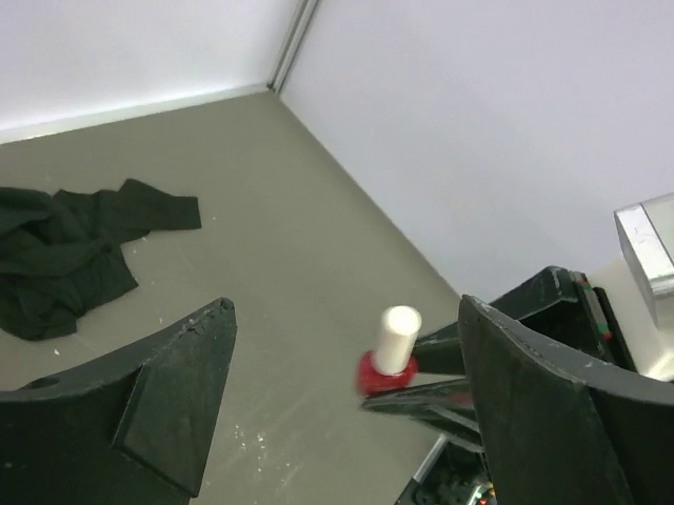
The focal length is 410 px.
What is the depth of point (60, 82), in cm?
58.0
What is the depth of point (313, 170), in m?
0.813
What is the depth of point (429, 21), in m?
0.671
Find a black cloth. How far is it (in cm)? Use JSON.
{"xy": [64, 267], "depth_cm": 44.5}
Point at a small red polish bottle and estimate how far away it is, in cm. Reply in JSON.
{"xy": [387, 367], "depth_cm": 20.4}
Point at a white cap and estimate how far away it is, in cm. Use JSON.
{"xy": [401, 321], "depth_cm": 18.3}
